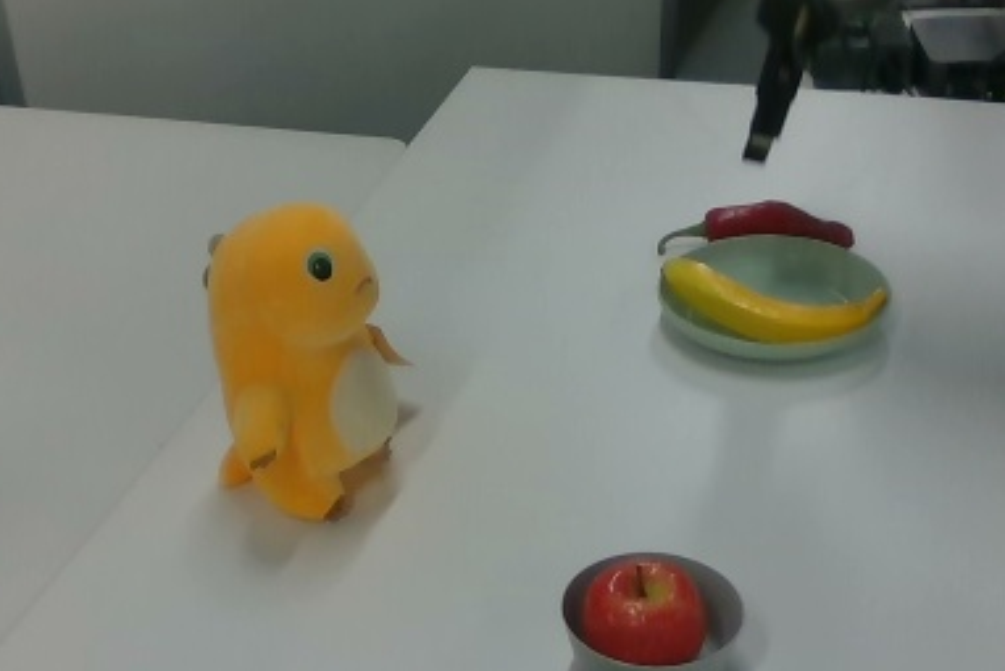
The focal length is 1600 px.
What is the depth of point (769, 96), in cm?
136.4
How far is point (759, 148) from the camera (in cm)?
142.3
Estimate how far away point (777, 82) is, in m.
1.355
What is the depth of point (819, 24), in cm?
134.2
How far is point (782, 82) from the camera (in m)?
1.354
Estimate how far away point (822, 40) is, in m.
1.357
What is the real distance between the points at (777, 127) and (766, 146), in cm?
3.5
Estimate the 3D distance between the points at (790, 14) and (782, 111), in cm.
8.0
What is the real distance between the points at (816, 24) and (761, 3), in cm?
5.2
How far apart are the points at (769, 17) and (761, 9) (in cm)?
1.2
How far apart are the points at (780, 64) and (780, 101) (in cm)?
3.5
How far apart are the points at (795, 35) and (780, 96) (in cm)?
5.0
